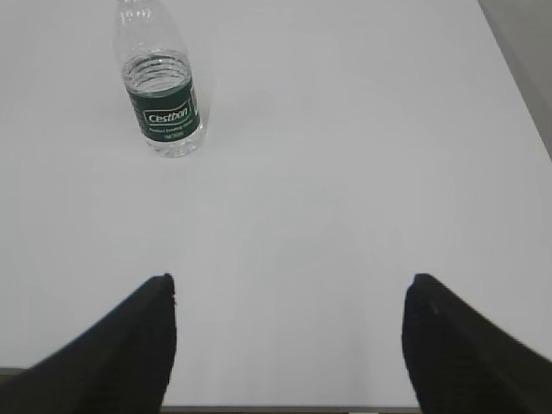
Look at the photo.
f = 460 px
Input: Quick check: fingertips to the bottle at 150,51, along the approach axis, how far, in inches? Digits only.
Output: 10.4
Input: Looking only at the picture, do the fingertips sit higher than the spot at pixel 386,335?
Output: Yes
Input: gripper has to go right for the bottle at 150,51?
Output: No
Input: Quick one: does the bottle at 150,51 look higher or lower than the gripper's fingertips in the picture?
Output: Higher
